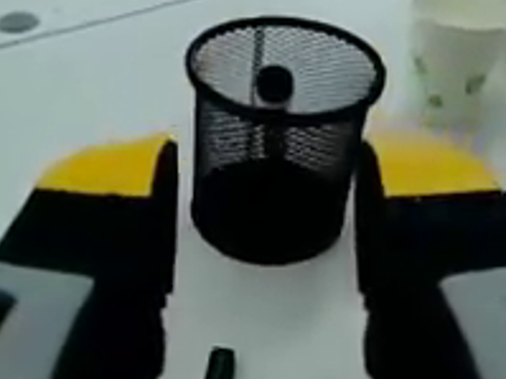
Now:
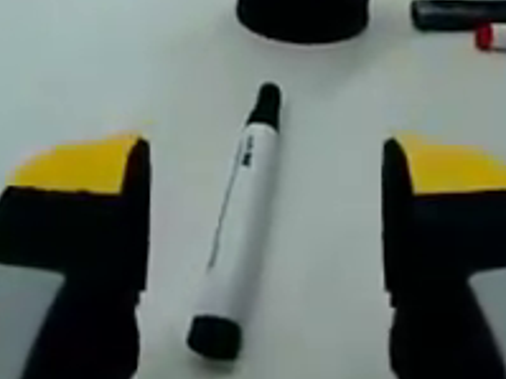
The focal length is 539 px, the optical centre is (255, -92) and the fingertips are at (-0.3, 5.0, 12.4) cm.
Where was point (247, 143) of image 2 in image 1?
out of view
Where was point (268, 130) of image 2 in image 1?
out of view
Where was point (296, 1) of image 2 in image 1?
[260, 193]
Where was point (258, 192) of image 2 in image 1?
out of view
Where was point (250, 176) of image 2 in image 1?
out of view
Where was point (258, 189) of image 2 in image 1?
out of view
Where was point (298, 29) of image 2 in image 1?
[261, 247]
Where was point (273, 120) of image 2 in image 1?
out of view
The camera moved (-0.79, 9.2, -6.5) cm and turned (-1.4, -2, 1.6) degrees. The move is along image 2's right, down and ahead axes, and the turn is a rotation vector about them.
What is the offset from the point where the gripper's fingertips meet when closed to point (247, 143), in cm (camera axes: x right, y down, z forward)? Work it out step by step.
Same point in image 1: out of view, so can't triangulate
Estimated depth ≈ 19.0 cm
Right of the camera ≈ -0.3 cm
Down from the camera ≈ 8.9 cm
Offset = (right, down, depth) - fingertips = (-0.3, 8.9, 19.0) - (-0.3, 5.0, 12.4) = (0.0, 3.9, 6.6) cm
Between the fingers? no
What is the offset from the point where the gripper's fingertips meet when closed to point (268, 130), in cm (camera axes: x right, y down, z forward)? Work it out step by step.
Same point in image 1: out of view, so can't triangulate
Estimated depth ≈ 19.6 cm
Right of the camera ≈ 0.5 cm
Down from the camera ≈ 8.6 cm
Offset = (right, down, depth) - fingertips = (0.5, 8.6, 19.6) - (-0.3, 5.0, 12.4) = (0.8, 3.6, 7.2) cm
Between the fingers? no
